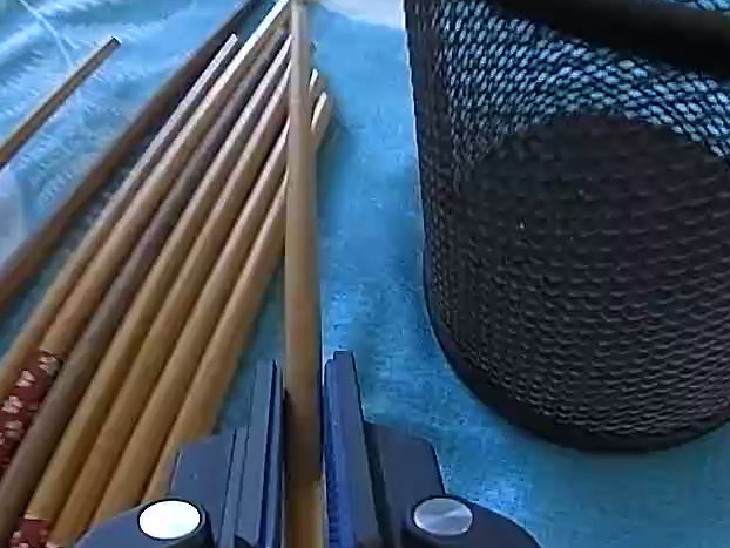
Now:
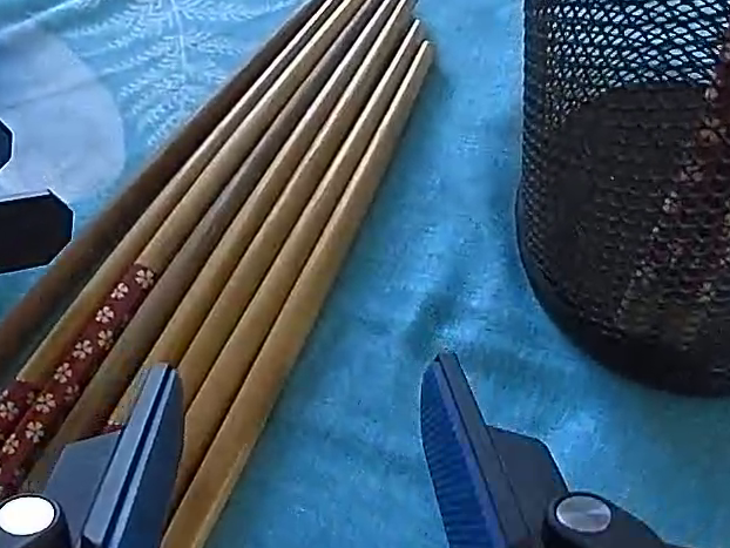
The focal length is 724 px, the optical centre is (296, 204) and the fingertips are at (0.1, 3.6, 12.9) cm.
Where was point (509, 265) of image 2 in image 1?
[419, 332]
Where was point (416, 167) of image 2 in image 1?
[318, 231]
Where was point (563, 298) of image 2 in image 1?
[475, 365]
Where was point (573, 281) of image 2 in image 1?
[483, 348]
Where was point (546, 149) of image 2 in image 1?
[446, 213]
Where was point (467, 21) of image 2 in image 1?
[367, 67]
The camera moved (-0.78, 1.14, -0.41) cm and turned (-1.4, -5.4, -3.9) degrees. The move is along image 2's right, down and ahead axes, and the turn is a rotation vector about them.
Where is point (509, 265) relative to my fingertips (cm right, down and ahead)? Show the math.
In image 1: (419, 332)
Lens distortion: small
Without the rotation = (419, 332) rotated by (1.4, 5.4, 3.9) degrees = (481, 327)
Disparity in y = 327 - 265 = 62 px
Pixels from centre = 327 - 204 = 123 px
Depth = (focal length × move down - pixels from centre × move ahead) / disparity = (724 × 1.14 - 123 × (-0.41)) / 62 = (825.36 - (-50.43)) / 62 = 875.79 / 62 = 14.1 cm
Right of the camera ≈ 4.3 cm
Down from the camera ≈ 1.2 cm
From the fingertips = (right, down, depth) - fingertips = (4.3, 1.2, 14.1) - (0.1, 3.6, 12.9) = (4.2, -2.4, 1.2) cm
Would closing now pinch that exact spot? no
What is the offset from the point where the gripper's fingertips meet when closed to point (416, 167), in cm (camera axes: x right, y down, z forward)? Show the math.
In image 1: (318, 231)
Lens distortion: small
Without the rotation = (318, 231) rotated by (1.4, 5.4, 3.9) degrees = (385, 217)
Disparity in y = 217 - 167 = 50 px
Pixels from centre = 217 - 204 = 13 px
Depth = (focal length × move down - pixels from centre × move ahead) / disparity = (724 × 1.14 - 13 × (-0.41)) / 50 = (825.36 - (-5.33)) / 50 = 830.69 / 50 = 16.6 cm
Right of the camera = (x - centre x) × depth / focal length = (416 - 296) × 16.6 / 724 = 2.8 cm
Down from the camera = (y - centre y) × depth / focal length = (167 - 204) × 16.6 / 724 = -0.8 cm
From the fingertips = (right, down, depth) - fingertips = (2.8, -0.8, 16.6) - (0.1, 3.6, 12.9) = (2.7, -4.4, 3.7) cm
Would closing now pinch that exact spot? no
